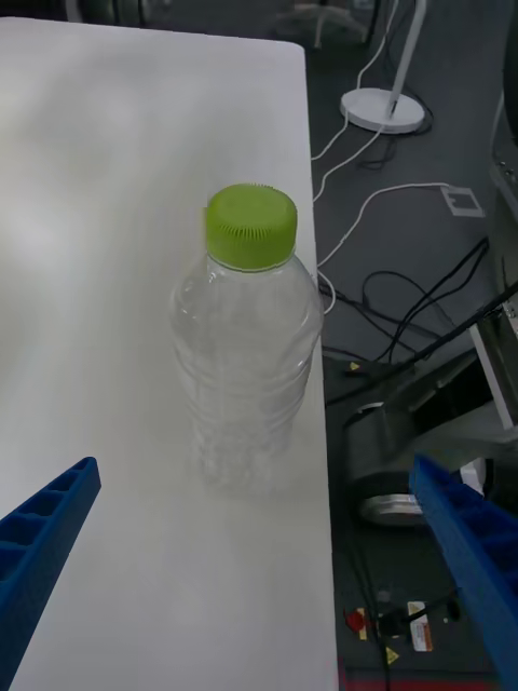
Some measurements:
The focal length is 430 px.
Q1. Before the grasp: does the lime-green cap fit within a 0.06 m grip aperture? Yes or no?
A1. yes

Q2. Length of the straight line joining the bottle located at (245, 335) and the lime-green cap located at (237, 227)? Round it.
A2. about 0.04 m

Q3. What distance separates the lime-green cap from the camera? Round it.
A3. about 0.13 m

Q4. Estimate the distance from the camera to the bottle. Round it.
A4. about 0.16 m

